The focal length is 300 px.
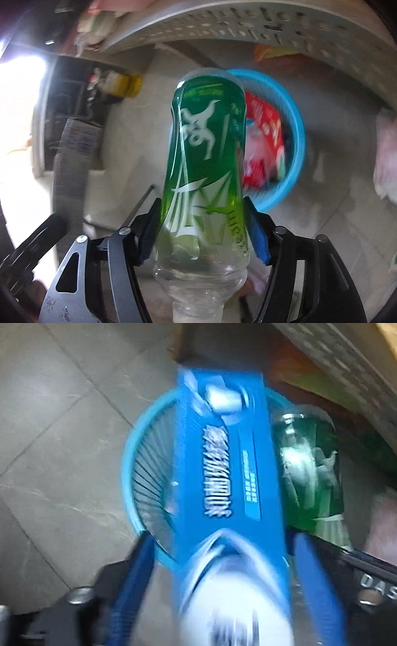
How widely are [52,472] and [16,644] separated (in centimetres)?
51.5

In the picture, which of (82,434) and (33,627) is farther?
(82,434)

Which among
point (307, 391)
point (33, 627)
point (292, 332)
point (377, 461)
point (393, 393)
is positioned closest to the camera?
point (33, 627)

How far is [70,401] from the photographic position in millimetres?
546

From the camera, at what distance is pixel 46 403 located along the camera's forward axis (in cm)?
54.0

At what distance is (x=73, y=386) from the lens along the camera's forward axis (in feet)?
1.805

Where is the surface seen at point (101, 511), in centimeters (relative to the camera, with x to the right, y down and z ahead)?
(-17.5, 5.1, 52.3)

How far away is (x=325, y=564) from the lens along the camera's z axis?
9.6cm

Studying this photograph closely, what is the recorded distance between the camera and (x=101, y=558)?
1.676ft

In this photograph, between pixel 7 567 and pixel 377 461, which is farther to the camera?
pixel 377 461

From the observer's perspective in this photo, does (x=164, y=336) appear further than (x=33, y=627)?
Yes

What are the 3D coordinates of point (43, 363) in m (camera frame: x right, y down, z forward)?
(-0.340, -0.253, 0.551)

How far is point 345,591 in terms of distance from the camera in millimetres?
80

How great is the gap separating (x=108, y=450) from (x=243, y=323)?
1.328 ft

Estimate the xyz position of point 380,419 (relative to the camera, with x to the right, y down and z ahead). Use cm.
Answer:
(17.7, -6.2, 24.9)

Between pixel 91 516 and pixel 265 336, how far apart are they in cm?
52.1

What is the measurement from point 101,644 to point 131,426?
515 millimetres

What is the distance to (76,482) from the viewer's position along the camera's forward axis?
0.525 meters

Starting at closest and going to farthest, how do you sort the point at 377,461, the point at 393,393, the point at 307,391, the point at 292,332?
the point at 393,393 < the point at 292,332 < the point at 307,391 < the point at 377,461

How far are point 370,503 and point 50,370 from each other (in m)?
0.741

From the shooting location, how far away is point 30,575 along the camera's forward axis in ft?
1.606

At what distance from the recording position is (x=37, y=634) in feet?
0.224

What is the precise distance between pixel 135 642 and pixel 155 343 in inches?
23.39
